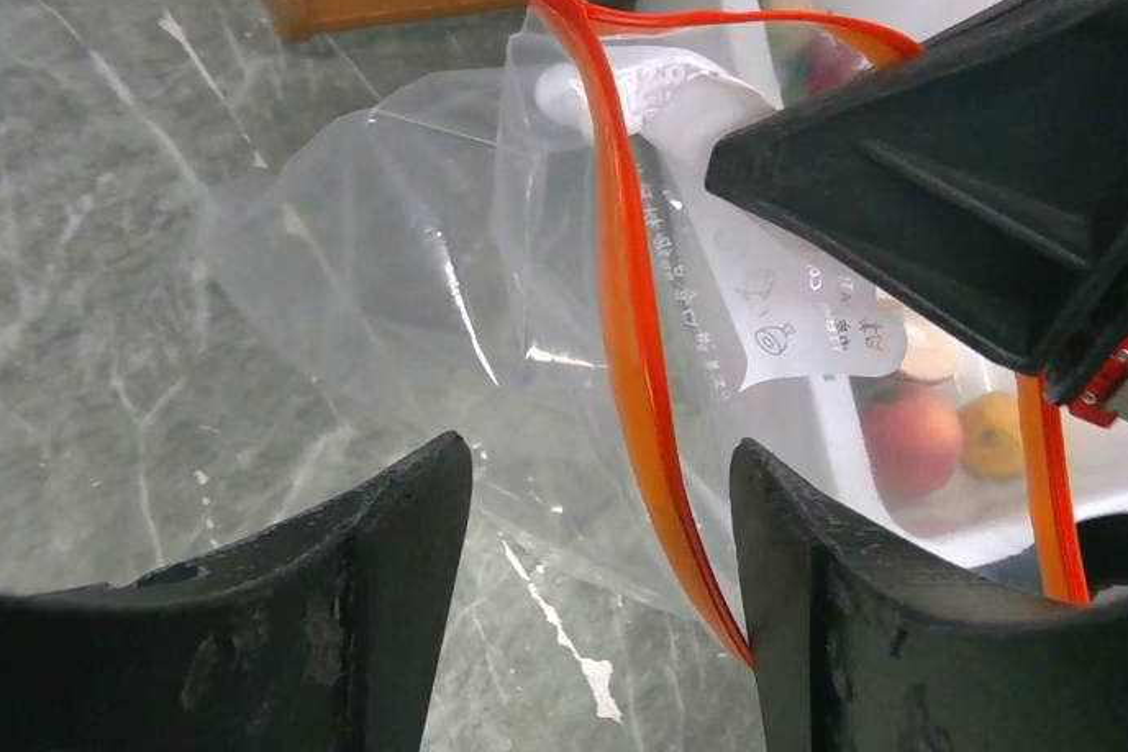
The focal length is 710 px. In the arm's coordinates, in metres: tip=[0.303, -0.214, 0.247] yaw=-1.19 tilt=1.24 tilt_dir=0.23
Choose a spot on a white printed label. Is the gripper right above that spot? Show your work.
White printed label: pixel (753, 277)
Spot straight below the gripper: (426, 531)
Error right in the picture ~ 0.043 m
Error up in the picture ~ 0.050 m
Picture right, in the arm's axes = (cos(yaw), sin(yaw)) = (cos(-1.19), sin(-1.19)) = (0.372, -0.928)
Picture up, in the arm's axes = (-sin(yaw), cos(yaw)) = (0.928, 0.372)
Move = error right * picture right + error up * picture up = 0.043 * (0.372, -0.928) + 0.050 * (0.928, 0.372) = (0.062, -0.021) m
Target = tip + move = (0.303, -0.214) + (0.062, -0.021) = (0.365, -0.235) m
Length of the move = sqrt(0.062**2 + (-0.021)**2) = 0.065 m
Lined up (within 0.02 m)? 0.065 >= 0.02, so no
